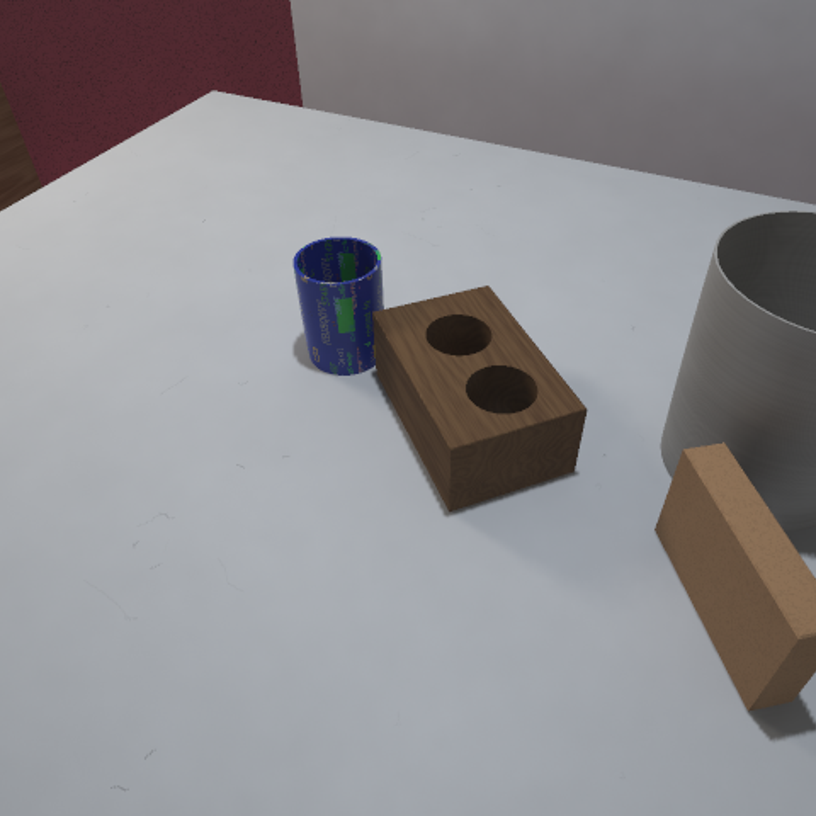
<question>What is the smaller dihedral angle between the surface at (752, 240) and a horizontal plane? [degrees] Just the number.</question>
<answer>90</answer>
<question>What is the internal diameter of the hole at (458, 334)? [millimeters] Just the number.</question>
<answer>35</answer>
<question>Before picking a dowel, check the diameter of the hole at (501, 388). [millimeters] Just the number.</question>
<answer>35</answer>
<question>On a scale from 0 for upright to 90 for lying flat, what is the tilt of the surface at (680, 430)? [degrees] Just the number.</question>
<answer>2</answer>
